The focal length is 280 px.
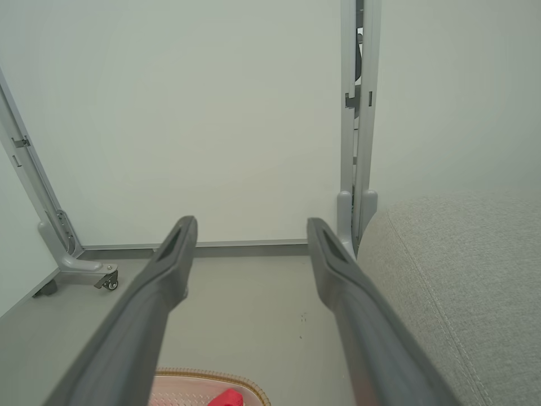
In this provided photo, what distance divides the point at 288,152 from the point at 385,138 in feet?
0.816

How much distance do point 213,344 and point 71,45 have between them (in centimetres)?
86.2

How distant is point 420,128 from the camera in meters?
0.726

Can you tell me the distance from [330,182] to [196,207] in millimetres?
418

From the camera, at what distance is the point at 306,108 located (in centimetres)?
72.2

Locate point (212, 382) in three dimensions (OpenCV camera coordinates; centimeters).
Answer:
(-9.4, 29.4, 44.0)

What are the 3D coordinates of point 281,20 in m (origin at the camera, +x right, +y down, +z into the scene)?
(0.025, -0.425, 0.640)

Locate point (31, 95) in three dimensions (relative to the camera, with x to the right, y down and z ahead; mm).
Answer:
(-708, -321, 732)

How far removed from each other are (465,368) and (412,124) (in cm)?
60.5

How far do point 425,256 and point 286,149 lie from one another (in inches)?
18.65

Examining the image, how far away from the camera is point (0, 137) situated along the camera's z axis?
0.671 metres

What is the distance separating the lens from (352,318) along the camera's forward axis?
0.073 meters

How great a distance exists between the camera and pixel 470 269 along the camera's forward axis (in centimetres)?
33.6

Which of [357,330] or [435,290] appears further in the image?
[435,290]

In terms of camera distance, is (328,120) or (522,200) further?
(328,120)

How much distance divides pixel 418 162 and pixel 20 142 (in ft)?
3.827

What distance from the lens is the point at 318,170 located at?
2.600 feet

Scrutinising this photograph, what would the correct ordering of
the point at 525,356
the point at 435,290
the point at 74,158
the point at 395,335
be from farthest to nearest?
1. the point at 74,158
2. the point at 435,290
3. the point at 525,356
4. the point at 395,335

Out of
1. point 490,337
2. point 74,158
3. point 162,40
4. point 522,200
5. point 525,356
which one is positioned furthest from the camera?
point 74,158

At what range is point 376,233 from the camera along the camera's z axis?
0.504 metres

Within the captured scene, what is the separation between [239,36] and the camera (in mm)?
656

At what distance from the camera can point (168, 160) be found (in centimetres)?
80.3

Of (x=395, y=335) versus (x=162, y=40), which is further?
(x=162, y=40)
